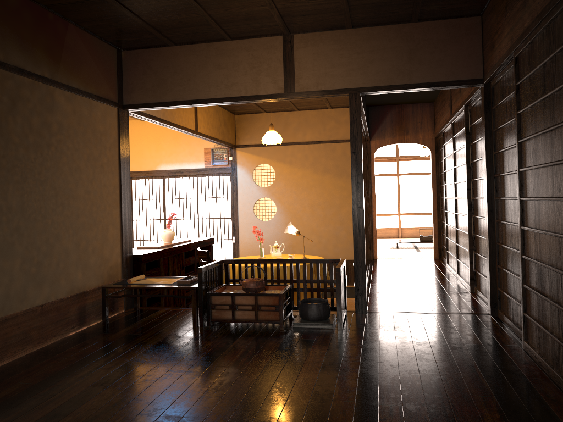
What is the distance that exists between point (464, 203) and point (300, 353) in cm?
309

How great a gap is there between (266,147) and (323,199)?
137cm

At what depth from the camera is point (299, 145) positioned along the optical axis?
8.48 metres

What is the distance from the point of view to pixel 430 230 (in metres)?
12.1

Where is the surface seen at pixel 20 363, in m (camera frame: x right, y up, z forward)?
(-1.75, -1.12, 3.27)

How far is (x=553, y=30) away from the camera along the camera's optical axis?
2.59 meters

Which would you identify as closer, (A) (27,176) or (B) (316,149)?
(A) (27,176)

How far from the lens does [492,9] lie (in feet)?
12.6

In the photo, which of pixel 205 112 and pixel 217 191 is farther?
pixel 217 191

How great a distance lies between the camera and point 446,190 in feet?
23.1

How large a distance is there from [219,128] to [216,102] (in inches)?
124

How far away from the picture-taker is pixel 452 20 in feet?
14.0

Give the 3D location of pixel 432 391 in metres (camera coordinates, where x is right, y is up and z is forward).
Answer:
(0.81, -1.04, 2.61)

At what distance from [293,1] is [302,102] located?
3.99 meters

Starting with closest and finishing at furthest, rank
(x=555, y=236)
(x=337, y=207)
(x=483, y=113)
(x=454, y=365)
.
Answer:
(x=555, y=236) → (x=454, y=365) → (x=483, y=113) → (x=337, y=207)

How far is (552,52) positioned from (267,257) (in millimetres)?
4756

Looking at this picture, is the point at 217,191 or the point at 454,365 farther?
the point at 217,191

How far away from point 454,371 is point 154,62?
382 centimetres

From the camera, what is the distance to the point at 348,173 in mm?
8309

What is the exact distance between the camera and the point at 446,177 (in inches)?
273

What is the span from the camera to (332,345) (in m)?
3.48

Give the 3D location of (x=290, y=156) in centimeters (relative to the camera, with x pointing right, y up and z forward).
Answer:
(16, 70, 851)

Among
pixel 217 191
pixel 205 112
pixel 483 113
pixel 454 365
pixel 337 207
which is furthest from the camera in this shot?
pixel 217 191
